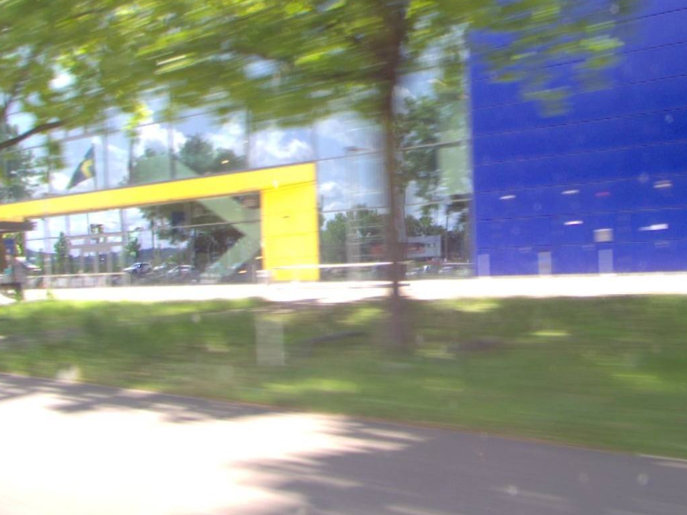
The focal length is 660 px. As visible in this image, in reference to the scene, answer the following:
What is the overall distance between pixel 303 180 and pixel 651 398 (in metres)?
24.5

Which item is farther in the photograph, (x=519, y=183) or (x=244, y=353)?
(x=519, y=183)

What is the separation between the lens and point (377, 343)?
29.6ft

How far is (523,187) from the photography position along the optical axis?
78.1 ft

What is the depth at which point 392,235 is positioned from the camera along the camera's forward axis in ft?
28.1

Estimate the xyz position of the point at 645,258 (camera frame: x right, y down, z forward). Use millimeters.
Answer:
(10176, 29, 21335)

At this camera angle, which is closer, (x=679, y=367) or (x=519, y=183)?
(x=679, y=367)

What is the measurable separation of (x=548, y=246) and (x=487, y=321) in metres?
13.5

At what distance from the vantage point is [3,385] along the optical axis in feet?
27.3

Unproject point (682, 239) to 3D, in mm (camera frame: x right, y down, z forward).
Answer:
(11137, -572, 20697)

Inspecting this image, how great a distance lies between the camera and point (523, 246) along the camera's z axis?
23787 mm

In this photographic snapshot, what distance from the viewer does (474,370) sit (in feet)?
24.8

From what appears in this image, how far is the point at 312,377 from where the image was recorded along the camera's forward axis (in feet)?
24.7

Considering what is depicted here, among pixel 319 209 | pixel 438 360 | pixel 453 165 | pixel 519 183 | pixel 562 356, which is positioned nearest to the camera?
pixel 438 360

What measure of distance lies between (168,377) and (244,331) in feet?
11.2

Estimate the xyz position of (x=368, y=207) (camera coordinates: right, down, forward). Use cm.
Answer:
(109, -200, 2780)

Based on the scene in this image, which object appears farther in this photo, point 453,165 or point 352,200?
point 453,165

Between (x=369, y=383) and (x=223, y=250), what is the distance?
1981 inches

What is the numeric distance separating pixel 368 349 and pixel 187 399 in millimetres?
3492

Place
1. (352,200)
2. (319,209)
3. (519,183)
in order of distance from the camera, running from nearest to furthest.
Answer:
1. (352,200)
2. (519,183)
3. (319,209)

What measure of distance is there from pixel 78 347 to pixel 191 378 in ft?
11.9

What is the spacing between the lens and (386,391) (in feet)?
22.0

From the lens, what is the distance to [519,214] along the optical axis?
940 inches
